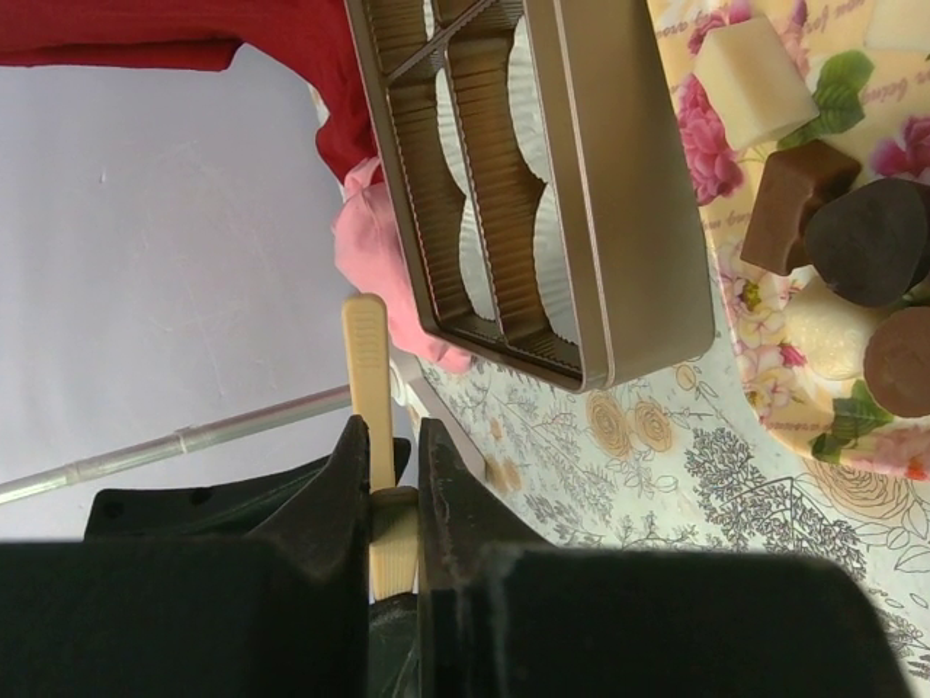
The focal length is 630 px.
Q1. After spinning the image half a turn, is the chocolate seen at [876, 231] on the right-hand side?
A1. No.

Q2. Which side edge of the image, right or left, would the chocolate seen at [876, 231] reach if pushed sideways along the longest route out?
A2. Left.

